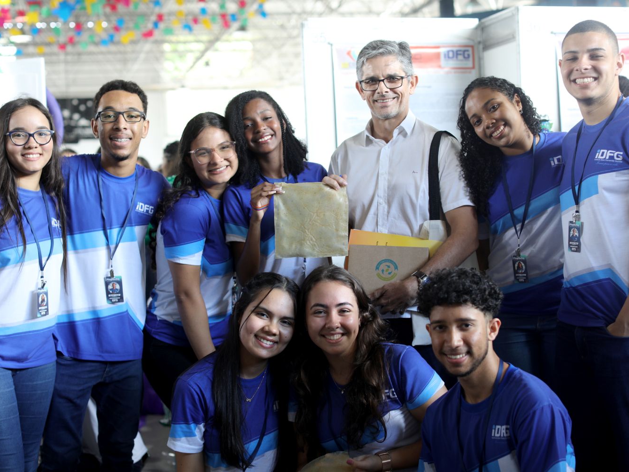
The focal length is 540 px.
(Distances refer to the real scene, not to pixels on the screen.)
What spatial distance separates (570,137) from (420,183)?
68 centimetres

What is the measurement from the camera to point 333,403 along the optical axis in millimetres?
2222

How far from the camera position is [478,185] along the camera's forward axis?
2520 mm

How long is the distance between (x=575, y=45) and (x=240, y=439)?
214cm

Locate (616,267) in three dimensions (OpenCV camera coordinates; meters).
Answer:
(1.18, 0.13, 2.11)

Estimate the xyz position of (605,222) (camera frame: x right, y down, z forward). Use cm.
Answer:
(115, -5, 213)

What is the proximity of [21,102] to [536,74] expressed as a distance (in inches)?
121

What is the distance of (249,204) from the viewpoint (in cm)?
262

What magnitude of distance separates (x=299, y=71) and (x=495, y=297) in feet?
62.0

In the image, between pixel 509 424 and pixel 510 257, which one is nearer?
pixel 509 424

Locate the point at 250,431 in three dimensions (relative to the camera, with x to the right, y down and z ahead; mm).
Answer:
(-268, 816, 2283)

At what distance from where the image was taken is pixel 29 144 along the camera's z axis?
2.42 meters

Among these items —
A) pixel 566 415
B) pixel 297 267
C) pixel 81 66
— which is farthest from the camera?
pixel 81 66

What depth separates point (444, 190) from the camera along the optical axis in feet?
8.32

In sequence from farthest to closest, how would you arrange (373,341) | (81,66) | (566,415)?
(81,66)
(373,341)
(566,415)

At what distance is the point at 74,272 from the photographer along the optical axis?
8.41 ft

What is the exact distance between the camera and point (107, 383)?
266 centimetres

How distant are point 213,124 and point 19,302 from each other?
1.15 meters

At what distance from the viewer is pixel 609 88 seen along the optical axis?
2212mm

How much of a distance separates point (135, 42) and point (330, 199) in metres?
15.1

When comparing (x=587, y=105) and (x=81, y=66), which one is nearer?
(x=587, y=105)

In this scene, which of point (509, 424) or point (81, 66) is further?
point (81, 66)

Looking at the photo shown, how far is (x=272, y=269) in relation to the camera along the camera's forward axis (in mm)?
2595
